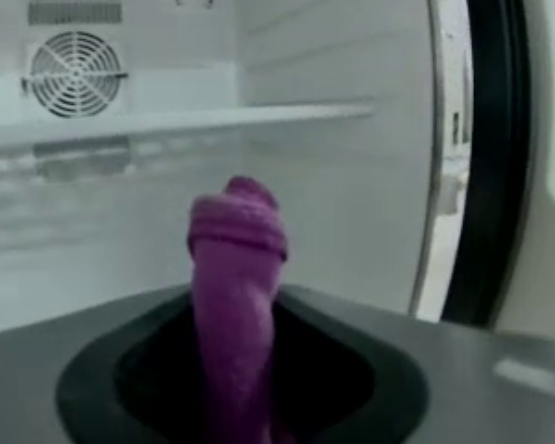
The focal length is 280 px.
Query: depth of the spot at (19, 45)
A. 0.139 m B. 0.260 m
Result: A. 0.139 m
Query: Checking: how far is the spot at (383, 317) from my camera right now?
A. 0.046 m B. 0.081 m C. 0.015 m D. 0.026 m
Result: B. 0.081 m
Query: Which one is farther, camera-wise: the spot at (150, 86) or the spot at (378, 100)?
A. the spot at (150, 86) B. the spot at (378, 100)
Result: A. the spot at (150, 86)
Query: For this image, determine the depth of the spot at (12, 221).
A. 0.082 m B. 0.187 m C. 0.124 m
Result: B. 0.187 m
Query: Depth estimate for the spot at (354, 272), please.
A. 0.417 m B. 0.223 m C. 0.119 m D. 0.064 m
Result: B. 0.223 m
